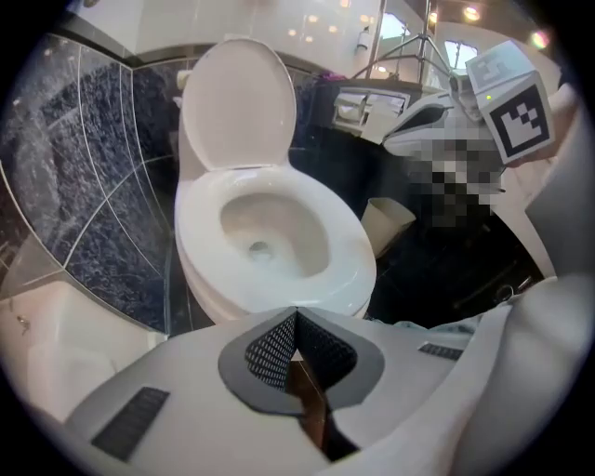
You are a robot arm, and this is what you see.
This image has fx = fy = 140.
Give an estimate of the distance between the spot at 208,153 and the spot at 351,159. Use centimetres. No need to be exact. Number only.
79
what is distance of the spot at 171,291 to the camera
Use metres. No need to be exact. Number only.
0.47
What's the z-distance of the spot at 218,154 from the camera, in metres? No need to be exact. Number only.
0.36
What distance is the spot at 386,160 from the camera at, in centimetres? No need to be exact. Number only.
63
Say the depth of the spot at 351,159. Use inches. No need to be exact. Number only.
31
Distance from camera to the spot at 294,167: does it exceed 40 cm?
Yes
